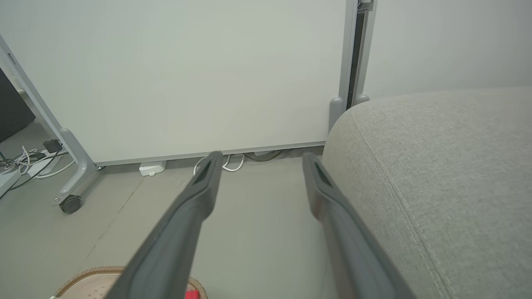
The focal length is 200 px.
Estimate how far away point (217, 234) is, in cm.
57.0
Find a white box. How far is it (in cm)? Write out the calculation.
Pixel: (152, 168)
Edge pixels: (139, 170), (165, 167)
Size in pixels = sqrt((165 - 139)^2 + (170 - 167)^2) = 26 px
Physical size: about 10.0 cm
Distance = focal length * physical size / size in pixels = 200 * 10.0 / 26 = 76.9 cm
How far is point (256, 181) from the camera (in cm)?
71.9
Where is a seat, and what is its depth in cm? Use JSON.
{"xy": [449, 166], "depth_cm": 19.8}
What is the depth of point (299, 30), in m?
0.524
